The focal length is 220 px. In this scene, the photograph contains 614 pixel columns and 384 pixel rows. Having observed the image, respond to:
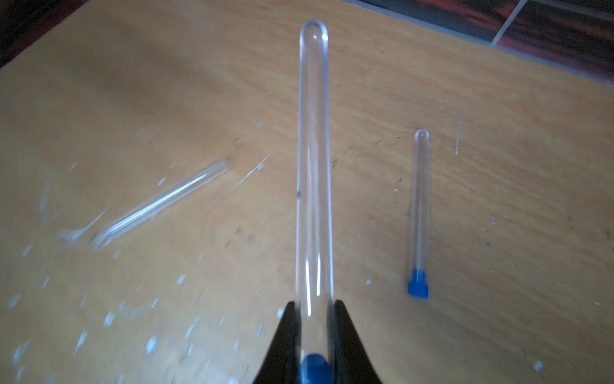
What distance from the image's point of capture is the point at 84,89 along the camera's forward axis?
0.312 meters

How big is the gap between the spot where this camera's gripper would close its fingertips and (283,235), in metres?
0.122

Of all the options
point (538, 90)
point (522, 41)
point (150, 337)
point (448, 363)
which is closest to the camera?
point (448, 363)

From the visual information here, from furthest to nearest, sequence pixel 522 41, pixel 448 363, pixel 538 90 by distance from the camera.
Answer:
1. pixel 522 41
2. pixel 538 90
3. pixel 448 363

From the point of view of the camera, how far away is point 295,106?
10.66 inches

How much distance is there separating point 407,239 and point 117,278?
287 mm

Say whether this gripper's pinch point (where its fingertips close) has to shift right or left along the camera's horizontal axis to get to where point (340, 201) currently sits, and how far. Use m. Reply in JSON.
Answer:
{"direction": "right", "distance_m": 0.030}

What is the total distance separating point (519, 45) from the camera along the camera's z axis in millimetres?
285

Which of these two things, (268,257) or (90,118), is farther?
(90,118)

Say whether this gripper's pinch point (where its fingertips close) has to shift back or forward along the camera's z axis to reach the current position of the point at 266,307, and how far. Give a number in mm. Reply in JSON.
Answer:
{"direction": "forward", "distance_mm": 98}

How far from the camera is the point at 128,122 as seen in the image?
283mm

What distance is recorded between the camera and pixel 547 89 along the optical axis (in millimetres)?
255

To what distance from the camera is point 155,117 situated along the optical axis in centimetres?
28.1

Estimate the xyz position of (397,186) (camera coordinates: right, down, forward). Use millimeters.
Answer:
(90, -4, 223)

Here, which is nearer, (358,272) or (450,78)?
(358,272)

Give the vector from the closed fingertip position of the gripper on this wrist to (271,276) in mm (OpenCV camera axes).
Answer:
(-37, 25, 106)

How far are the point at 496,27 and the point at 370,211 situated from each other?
0.307 m

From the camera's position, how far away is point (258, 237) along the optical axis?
0.216m

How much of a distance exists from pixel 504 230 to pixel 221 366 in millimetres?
277

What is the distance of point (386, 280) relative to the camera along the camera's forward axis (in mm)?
192

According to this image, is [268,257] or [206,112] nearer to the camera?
[268,257]

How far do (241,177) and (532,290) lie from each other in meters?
0.287

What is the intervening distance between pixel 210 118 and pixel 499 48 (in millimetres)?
389

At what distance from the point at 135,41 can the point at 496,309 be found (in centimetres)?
56.0

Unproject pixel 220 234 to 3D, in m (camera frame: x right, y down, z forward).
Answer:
(-0.093, 0.042, 0.220)

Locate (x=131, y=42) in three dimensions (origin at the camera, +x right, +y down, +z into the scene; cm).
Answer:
(-28.6, -21.9, 34.1)

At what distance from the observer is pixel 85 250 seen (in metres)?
0.226
